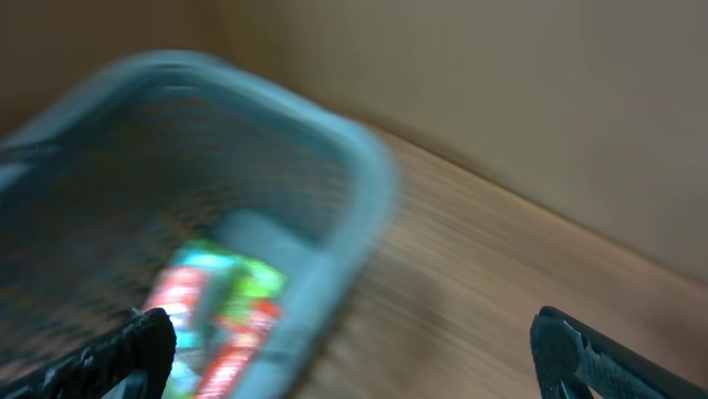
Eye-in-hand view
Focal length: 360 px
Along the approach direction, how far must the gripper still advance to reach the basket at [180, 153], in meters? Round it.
0.34 meters.
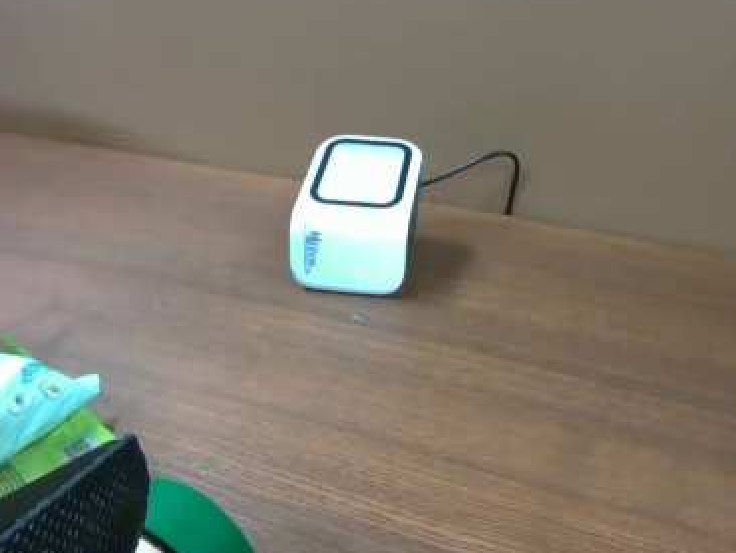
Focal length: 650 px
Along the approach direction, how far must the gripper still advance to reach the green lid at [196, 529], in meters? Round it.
0.09 meters.
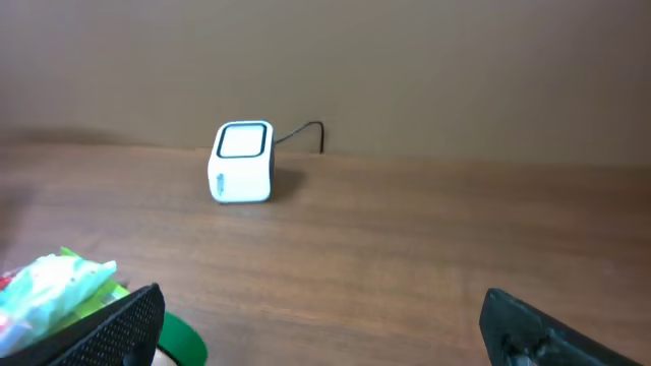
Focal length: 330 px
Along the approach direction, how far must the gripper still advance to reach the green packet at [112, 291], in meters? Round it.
0.18 meters.
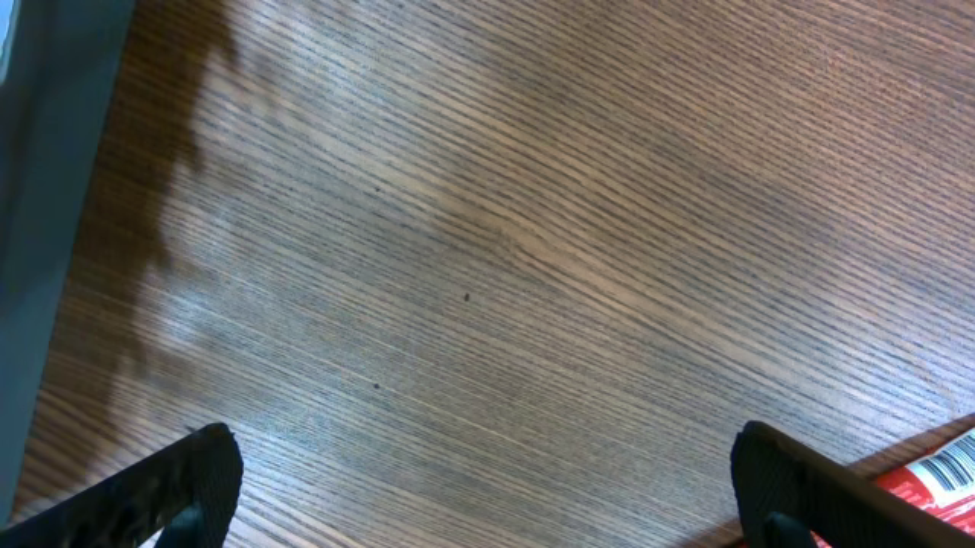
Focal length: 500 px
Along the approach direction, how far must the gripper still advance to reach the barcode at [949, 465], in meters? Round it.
0.04 meters.
